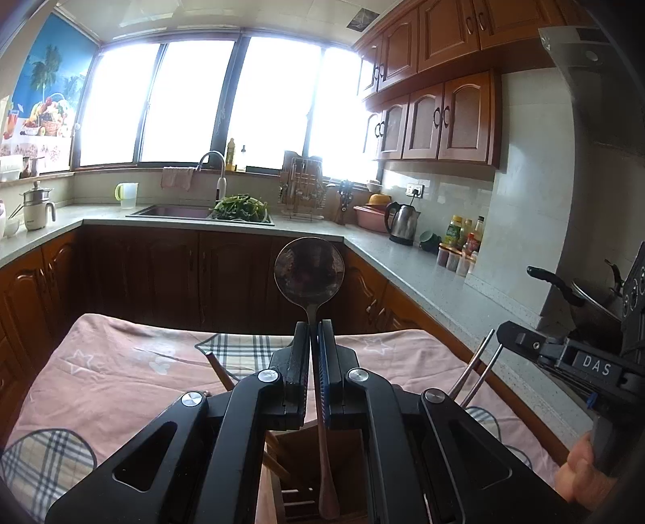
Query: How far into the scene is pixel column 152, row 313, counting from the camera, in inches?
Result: Around 45.1 inches
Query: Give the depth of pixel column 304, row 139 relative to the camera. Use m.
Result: Around 1.718 meters
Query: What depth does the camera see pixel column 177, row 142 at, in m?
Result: Around 1.509 meters
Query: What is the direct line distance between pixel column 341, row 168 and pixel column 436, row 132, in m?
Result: Around 0.999 meters
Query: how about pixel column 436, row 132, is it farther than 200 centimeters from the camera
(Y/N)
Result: N
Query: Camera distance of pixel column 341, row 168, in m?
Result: Around 1.837 meters
